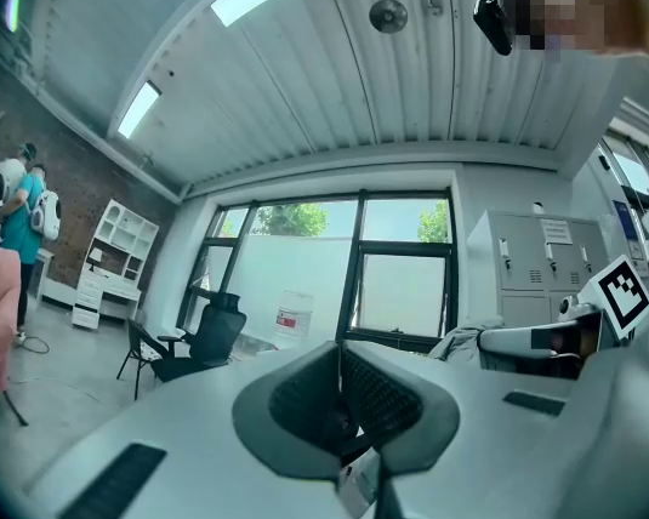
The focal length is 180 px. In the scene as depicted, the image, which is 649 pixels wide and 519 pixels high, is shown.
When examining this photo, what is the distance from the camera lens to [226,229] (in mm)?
3202

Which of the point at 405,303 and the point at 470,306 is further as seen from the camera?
the point at 405,303

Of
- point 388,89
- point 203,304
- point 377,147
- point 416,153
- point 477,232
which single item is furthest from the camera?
point 203,304

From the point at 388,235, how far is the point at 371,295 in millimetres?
682

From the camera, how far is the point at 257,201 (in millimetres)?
2917

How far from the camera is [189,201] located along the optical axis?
3.489m

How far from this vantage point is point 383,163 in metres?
1.810

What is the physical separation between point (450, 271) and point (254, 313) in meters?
2.301

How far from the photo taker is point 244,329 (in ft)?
7.436

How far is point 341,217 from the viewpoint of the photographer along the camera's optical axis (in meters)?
2.251

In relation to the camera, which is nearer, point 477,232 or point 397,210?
point 477,232

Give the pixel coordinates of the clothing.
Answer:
[470, 338]

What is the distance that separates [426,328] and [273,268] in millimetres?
1913

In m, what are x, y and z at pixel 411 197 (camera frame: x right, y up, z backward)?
(1.025, 0.739, -1.949)

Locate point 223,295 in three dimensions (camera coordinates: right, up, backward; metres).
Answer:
(-1.046, -0.374, -1.784)

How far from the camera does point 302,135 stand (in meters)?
1.907

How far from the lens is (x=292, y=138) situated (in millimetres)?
1987

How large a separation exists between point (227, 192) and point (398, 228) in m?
2.788
